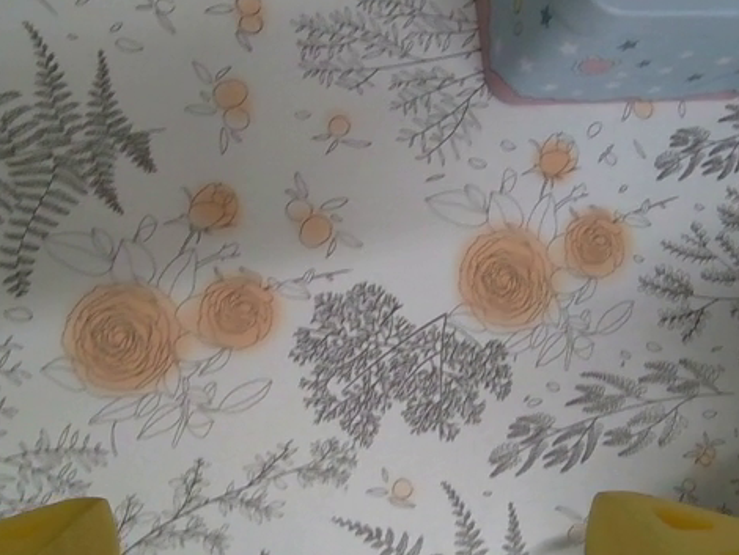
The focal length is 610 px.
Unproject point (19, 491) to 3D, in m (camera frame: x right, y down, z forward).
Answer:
(-0.120, 0.073, 0.201)

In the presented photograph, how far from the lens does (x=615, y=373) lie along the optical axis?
25.0 cm

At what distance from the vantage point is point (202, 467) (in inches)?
8.42

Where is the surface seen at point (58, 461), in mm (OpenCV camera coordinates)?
(-108, 64, 204)

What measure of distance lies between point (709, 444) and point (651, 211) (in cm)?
9.9

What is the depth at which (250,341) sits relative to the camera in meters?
0.22

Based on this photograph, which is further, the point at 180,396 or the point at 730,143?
the point at 730,143

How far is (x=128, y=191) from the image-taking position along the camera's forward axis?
0.22 metres

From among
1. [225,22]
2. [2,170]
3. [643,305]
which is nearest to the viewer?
[2,170]

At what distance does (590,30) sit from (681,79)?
76 mm

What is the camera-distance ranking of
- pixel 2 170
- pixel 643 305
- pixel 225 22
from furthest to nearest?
1. pixel 643 305
2. pixel 225 22
3. pixel 2 170

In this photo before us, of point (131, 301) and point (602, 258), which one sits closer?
point (131, 301)

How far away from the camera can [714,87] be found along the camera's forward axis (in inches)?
10.26

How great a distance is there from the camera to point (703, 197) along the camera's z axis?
26.9cm

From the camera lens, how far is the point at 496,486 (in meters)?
0.23

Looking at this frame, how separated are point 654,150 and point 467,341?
4.64 inches

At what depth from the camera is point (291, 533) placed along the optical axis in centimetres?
21.7

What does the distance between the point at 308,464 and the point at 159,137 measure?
0.13 m

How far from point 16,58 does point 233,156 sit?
86 millimetres

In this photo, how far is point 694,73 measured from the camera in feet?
0.79

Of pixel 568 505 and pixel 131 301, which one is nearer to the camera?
pixel 131 301

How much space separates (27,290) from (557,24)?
0.20 m

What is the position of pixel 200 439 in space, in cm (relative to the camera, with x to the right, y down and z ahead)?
(-6.1, 5.8, 21.5)
